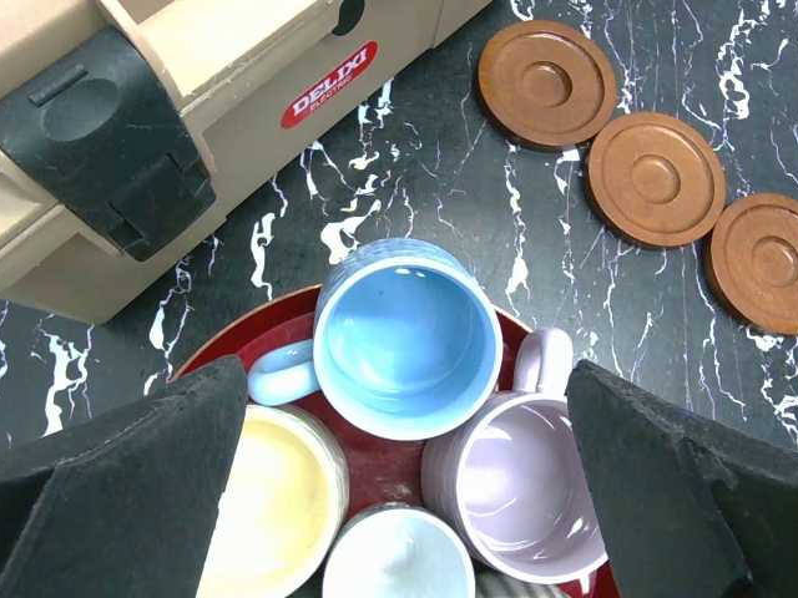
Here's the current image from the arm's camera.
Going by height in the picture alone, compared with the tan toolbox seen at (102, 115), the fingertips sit lower.
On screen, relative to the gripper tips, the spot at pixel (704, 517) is lower.
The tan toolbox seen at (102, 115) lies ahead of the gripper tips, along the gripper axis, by 69 millimeters.
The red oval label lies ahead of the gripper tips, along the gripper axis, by 220 millimeters.
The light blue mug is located 176 millimeters from the end effector's fingertips.
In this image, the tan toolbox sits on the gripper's left.
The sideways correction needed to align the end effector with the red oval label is 48 millimeters to the left.
